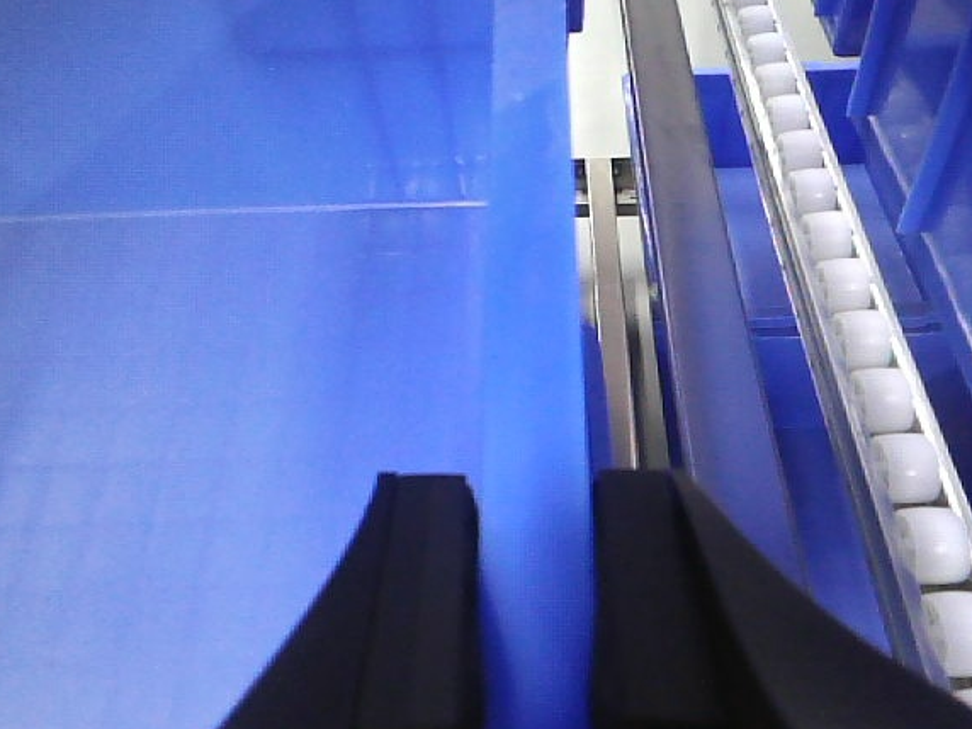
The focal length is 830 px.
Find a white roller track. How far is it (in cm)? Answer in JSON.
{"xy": [848, 327], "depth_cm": 42.3}
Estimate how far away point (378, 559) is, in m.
0.089
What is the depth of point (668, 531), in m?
0.095
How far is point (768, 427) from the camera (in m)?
0.326
